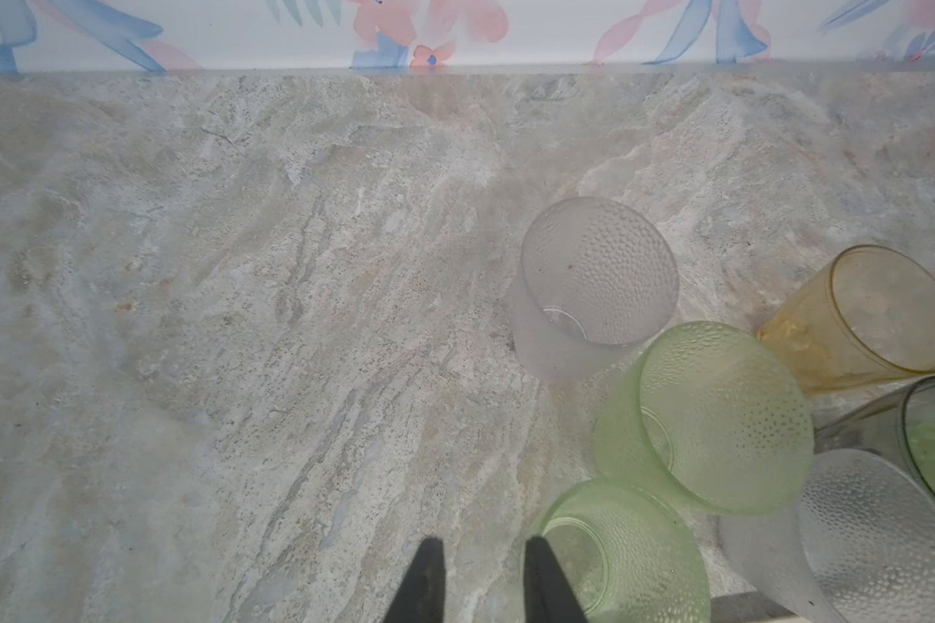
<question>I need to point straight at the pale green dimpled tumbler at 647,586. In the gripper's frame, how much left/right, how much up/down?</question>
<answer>right by 3.1in; down by 4.6in</answer>
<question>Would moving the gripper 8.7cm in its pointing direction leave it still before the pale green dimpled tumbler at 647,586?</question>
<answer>no</answer>
